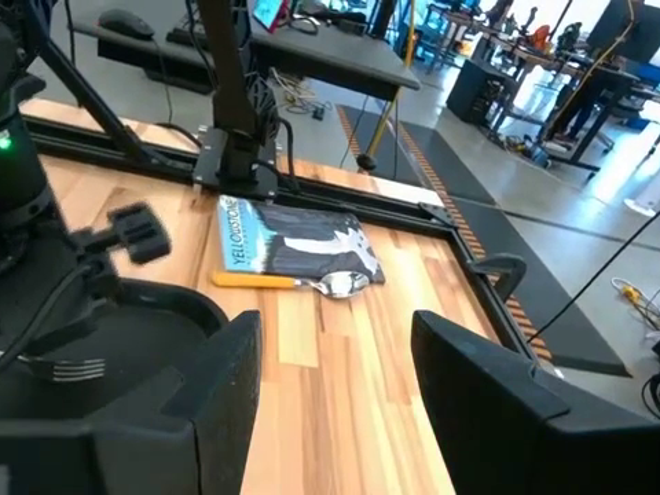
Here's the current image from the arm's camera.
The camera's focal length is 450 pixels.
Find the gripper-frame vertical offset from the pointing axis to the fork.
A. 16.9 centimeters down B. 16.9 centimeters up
A
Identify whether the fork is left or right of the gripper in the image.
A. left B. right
A
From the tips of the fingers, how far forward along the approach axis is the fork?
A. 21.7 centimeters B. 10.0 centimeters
A
